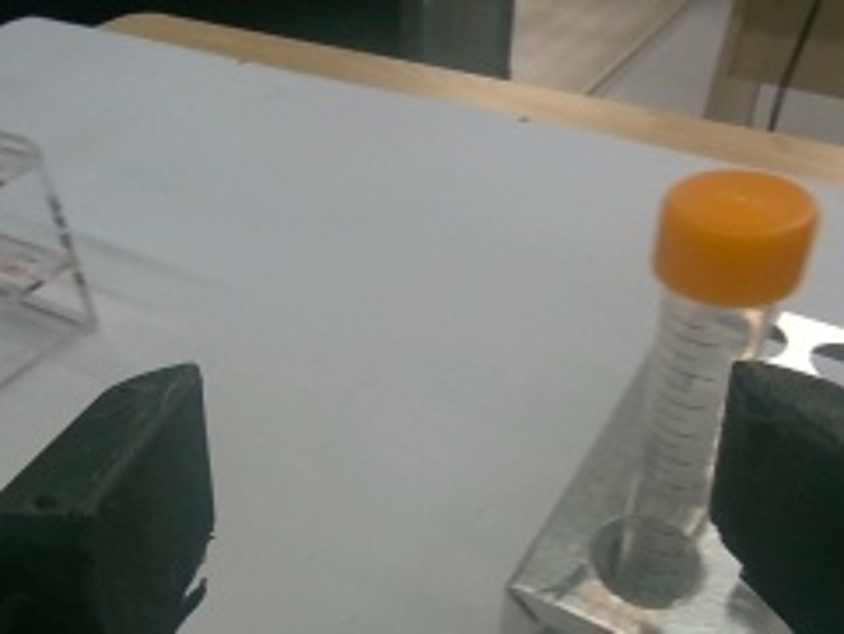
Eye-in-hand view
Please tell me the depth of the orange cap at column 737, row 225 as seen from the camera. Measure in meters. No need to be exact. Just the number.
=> 0.10
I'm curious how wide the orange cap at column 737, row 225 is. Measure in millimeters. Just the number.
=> 20
